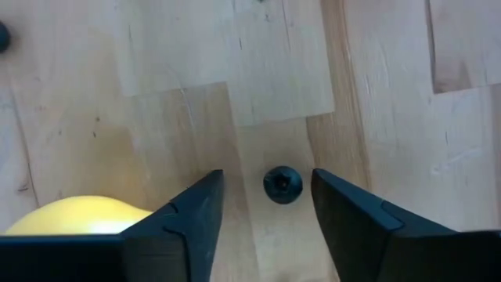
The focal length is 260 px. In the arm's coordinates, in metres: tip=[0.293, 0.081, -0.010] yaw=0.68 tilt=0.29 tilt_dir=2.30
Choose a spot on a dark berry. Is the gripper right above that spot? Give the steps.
Dark berry: pixel (282, 186)
Spot straight below the gripper: (273, 183)
Gap right in the picture ≈ 0.004 m
Gap up in the picture ≈ 0.000 m
Picture right, in the arm's axes = (cos(yaw), sin(yaw)) = (cos(0.68), sin(0.68)) = (0.778, 0.629)
Picture up, in the arm's axes = (-sin(yaw), cos(yaw)) = (-0.629, 0.778)
Move = gap right × picture right + gap up × picture up = 0.004 × (0.778, 0.629) + 0.000 × (-0.629, 0.778) = (0.003, 0.003) m
Goal = tip + move = (0.293, 0.081) + (0.003, 0.003) = (0.296, 0.084) m
Length of the move = √(0.003² + 0.003²) = 0.004 m
Lined up (within 0.02 m)? 0.004 < 0.02, so yes
